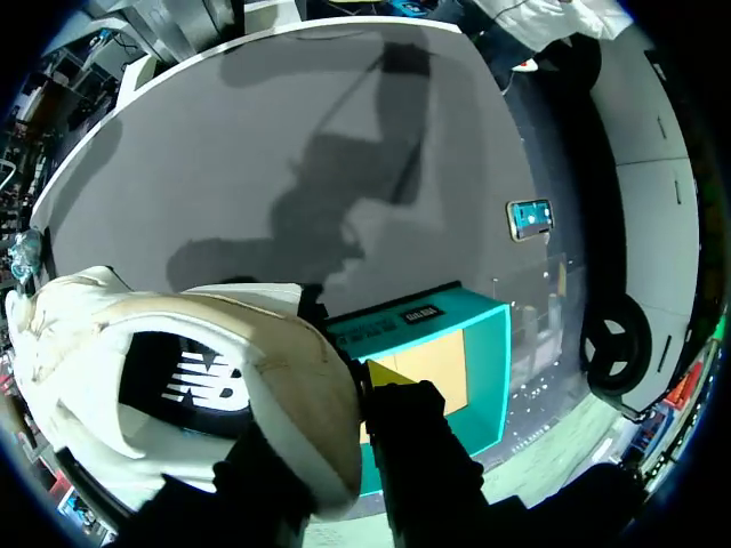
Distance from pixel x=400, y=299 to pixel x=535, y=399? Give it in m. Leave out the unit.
0.589

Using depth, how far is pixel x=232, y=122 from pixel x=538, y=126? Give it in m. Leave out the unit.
1.859

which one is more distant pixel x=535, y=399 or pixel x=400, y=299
pixel x=535, y=399

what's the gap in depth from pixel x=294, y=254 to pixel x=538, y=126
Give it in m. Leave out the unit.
0.735

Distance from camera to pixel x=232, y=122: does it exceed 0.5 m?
Nope.

